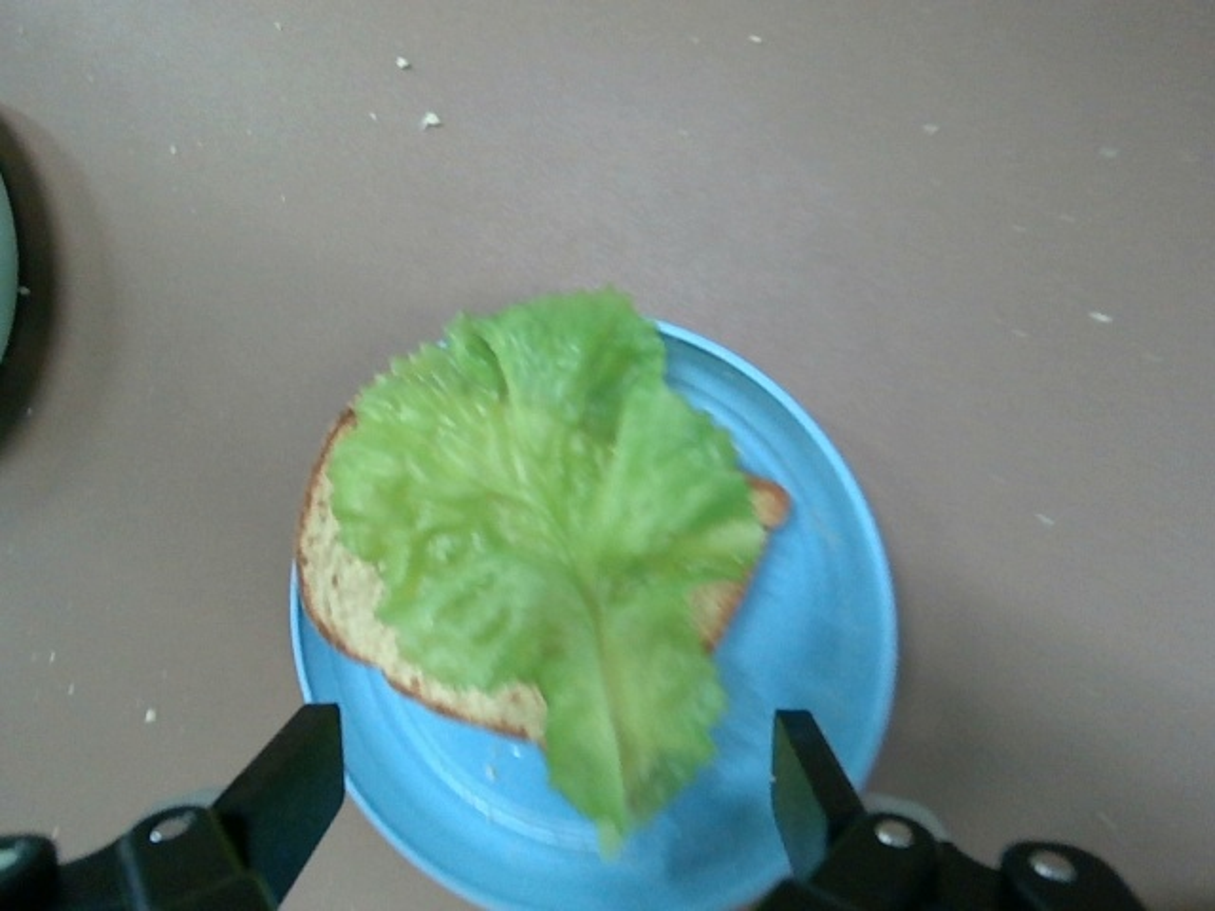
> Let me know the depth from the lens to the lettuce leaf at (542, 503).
20.8 centimetres
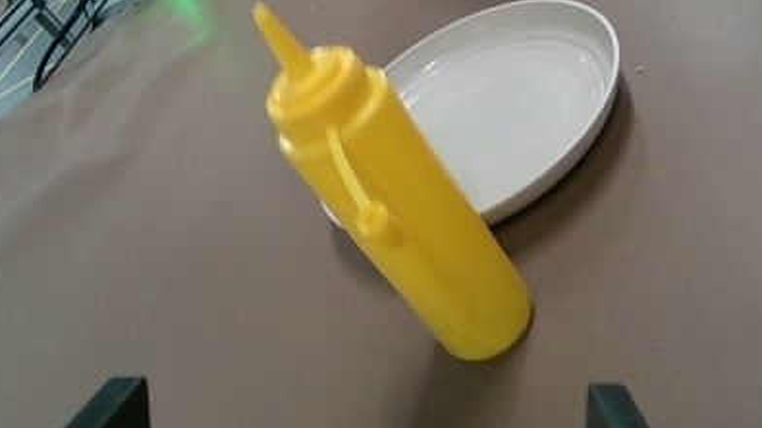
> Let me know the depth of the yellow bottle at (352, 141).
25.7 centimetres
